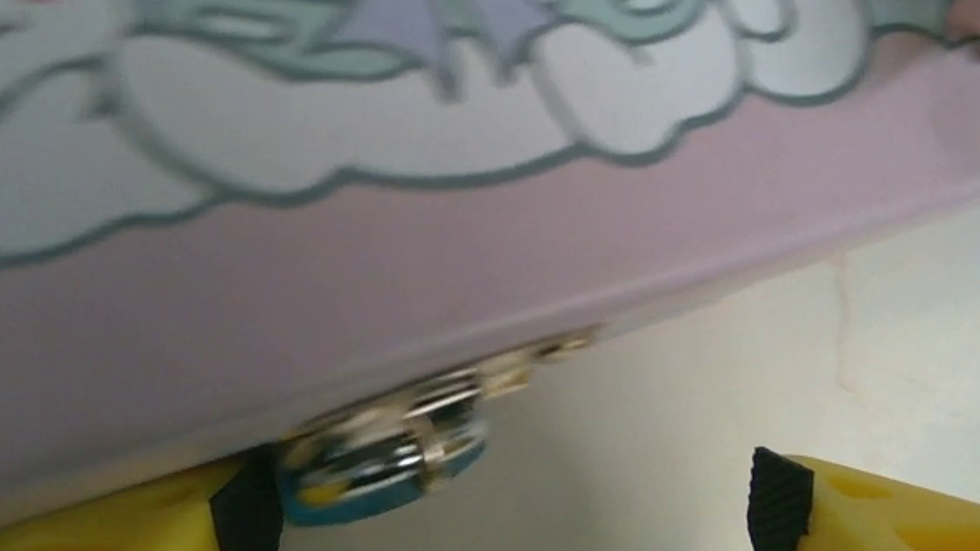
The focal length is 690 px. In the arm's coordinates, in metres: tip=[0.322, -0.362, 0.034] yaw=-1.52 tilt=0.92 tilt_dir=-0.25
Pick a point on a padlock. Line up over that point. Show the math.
Padlock: at (383, 454)
Where the gripper would land: (476, 498)
Offset right in the picture ≈ -0.019 m
Offset up in the picture ≈ 0.005 m
Picture right, in the arm's axes = (cos(yaw), sin(yaw)) = (cos(-1.52), sin(-1.52)) = (0.051, -0.999)
Picture up, in the arm's axes = (-sin(yaw), cos(yaw)) = (0.999, 0.051)
Move = offset right · picture right + offset up · picture up = -0.019 · (0.051, -0.999) + 0.005 · (0.999, 0.051) = (0.004, 0.019) m
Goal = tip + move = (0.322, -0.362) + (0.004, 0.019) = (0.326, -0.343) m
Length of the move = √(0.004² + 0.019²) = 0.019 m
Lined up before moving (within 0.02 m)? 0.019 < 0.02, so yes
